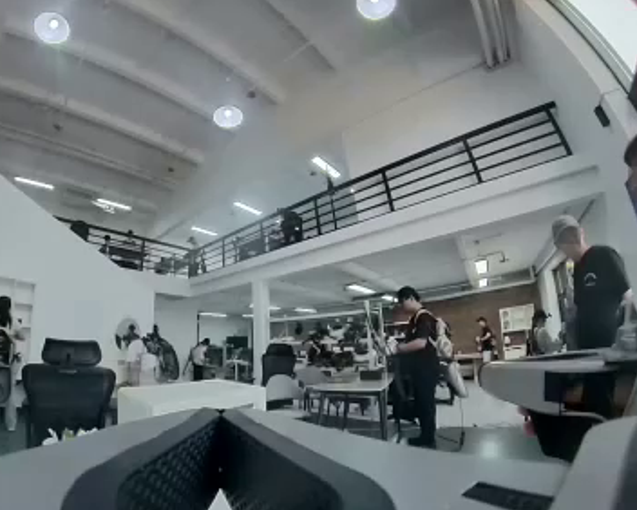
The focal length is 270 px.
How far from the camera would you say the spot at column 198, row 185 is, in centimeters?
729.7
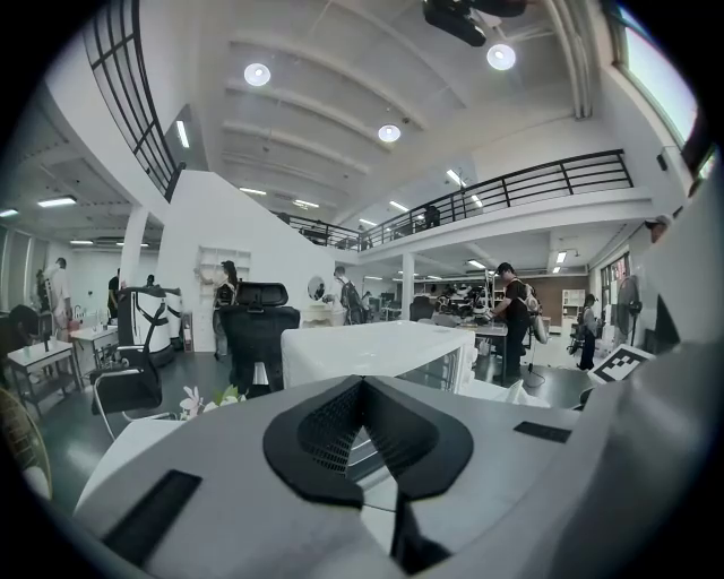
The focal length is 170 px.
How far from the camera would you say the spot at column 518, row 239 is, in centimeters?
290.8
